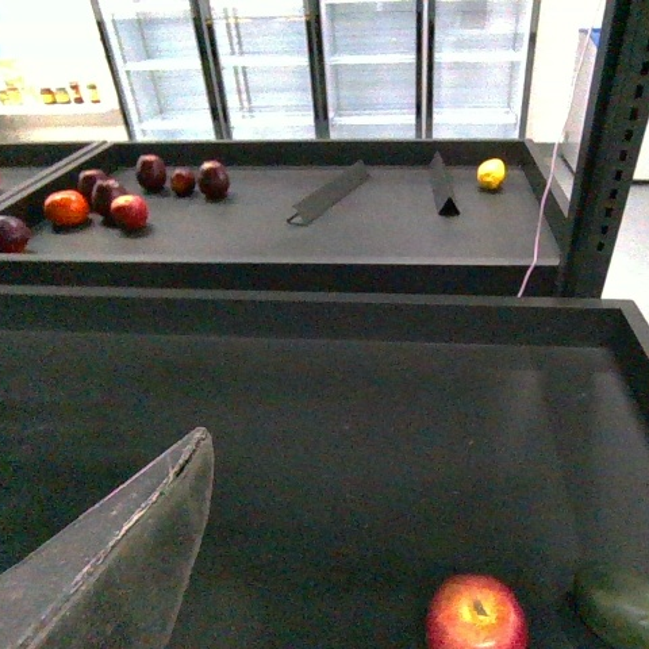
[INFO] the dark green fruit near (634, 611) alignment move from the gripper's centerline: right 188 millimeters, down 341 millimeters
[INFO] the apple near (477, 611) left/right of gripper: right
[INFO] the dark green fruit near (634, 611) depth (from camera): 429 millimeters
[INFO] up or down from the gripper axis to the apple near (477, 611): down
